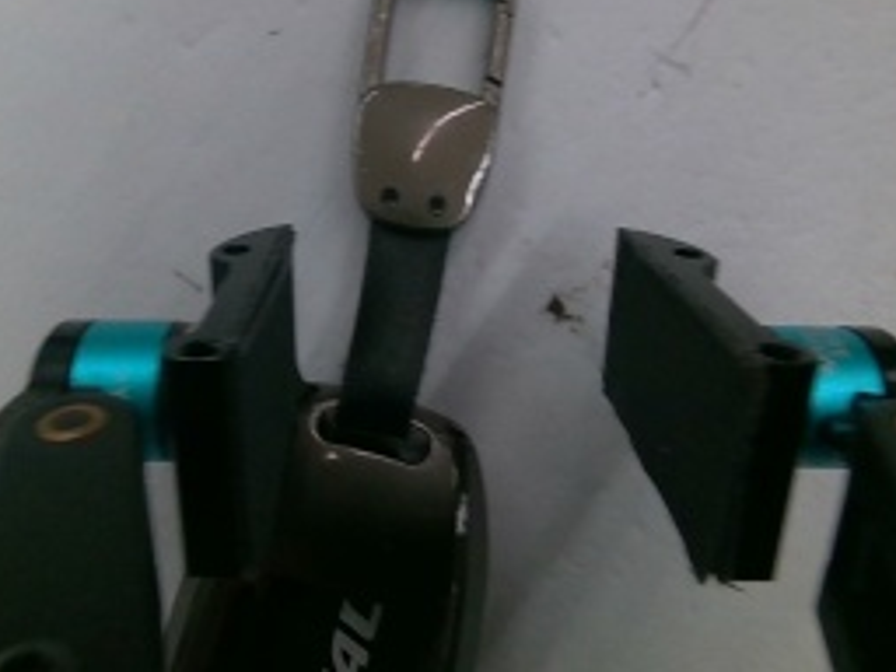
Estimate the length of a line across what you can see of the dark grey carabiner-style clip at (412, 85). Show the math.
Actual size ~ 2.0 cm
Edge pixels: (365, 79), (500, 98)
Apparent size = sqrt((500 - 365)**2 + (98 - 79)**2) = 136 px
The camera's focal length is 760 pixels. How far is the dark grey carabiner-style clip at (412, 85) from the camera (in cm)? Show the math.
Depth = focal length * actual size / apparent size = 760 * 2.0 / 136 = 11.2 cm
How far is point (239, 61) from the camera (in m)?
0.12
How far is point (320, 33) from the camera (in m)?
0.12
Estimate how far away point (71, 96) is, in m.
0.12
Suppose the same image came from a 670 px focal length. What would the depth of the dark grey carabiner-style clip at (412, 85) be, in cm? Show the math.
Depth = focal length * actual size / apparent size = 670 * 2.0 / 136 = 9.9 cm
